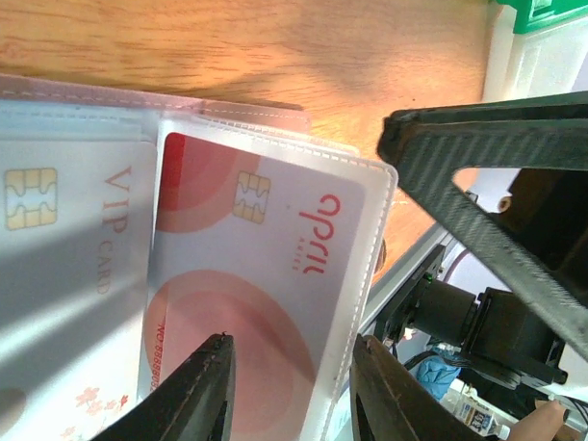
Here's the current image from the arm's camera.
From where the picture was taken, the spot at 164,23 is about 0.09 m away.
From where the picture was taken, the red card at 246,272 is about 0.09 m away.
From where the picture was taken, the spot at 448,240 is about 0.53 m away.
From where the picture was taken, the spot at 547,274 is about 0.10 m away.
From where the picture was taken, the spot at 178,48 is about 0.10 m away.
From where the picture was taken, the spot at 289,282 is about 0.09 m away.
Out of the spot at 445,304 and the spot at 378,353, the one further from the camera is the spot at 445,304.
